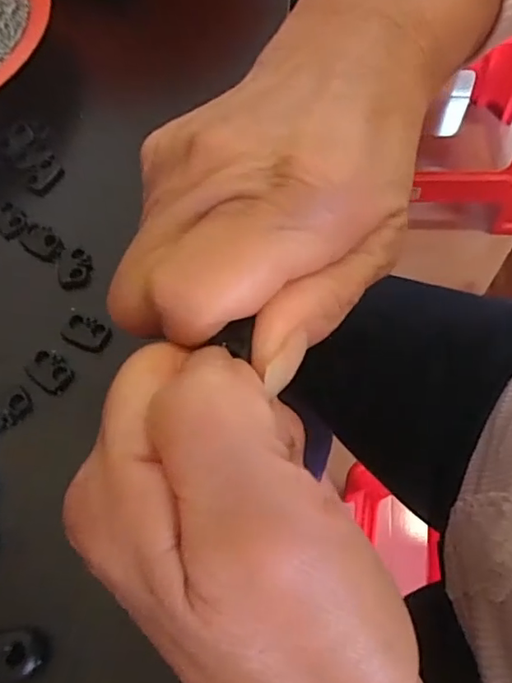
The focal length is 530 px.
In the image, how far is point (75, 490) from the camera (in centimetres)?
10.8

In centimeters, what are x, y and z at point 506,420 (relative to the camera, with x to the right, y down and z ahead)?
(14.7, 4.7, 31.3)

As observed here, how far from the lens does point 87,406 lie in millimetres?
200

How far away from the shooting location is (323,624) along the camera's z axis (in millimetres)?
93

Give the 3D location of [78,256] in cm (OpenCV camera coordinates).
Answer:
(-7.4, -3.6, 22.3)

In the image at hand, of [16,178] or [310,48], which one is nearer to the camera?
[310,48]

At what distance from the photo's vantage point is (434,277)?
110.0 centimetres

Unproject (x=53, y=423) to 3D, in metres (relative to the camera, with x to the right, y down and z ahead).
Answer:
(-0.075, 0.030, 0.197)

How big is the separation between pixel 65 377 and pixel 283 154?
12.4 centimetres

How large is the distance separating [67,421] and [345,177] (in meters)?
0.135

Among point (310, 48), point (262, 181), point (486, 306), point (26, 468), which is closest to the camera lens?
point (262, 181)

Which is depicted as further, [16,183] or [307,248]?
[16,183]

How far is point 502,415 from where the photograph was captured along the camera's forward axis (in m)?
0.321

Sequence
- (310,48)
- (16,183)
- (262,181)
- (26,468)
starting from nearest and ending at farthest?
(262,181)
(310,48)
(26,468)
(16,183)

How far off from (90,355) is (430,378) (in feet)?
1.043

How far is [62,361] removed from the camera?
20.2 centimetres

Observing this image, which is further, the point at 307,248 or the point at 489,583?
the point at 489,583

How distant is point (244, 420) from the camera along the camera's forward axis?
100 mm

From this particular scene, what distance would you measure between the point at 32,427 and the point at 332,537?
0.138 metres

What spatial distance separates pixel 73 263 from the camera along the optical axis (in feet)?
0.725

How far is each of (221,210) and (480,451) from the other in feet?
0.854

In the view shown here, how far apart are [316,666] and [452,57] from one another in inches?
6.91

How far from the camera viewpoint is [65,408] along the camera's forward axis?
0.199 m
